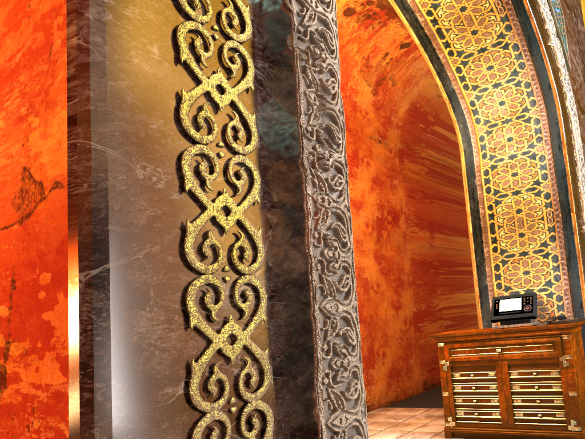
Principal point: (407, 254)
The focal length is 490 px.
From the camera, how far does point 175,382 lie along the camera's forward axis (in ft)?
3.73

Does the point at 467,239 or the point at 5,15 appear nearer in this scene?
the point at 5,15

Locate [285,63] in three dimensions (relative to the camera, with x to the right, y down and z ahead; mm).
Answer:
(-420, -629, 1601)

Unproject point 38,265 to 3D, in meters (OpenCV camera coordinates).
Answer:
(-0.85, 0.03, 1.11)

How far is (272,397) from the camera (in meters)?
1.37

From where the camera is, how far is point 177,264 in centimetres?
119

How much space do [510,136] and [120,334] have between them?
15.2 feet

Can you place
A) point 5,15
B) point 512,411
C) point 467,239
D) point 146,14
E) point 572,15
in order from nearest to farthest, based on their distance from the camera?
point 146,14, point 5,15, point 512,411, point 572,15, point 467,239

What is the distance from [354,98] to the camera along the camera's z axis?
7286 millimetres

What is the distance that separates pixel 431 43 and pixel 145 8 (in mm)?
4068

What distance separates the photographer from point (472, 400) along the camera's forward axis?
15.7ft

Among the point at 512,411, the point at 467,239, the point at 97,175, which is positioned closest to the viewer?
the point at 97,175

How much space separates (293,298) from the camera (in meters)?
1.49

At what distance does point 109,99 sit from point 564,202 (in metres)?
4.32

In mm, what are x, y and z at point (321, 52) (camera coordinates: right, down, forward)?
(-301, -659, 1592)

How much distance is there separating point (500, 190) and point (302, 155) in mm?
3940

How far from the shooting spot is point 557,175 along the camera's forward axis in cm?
486

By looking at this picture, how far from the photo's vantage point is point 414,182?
28.3 feet

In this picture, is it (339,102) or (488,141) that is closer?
(339,102)

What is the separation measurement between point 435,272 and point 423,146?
7.74 feet

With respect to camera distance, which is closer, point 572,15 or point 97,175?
point 97,175

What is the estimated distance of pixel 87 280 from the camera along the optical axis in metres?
1.02

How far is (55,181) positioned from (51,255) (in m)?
0.16
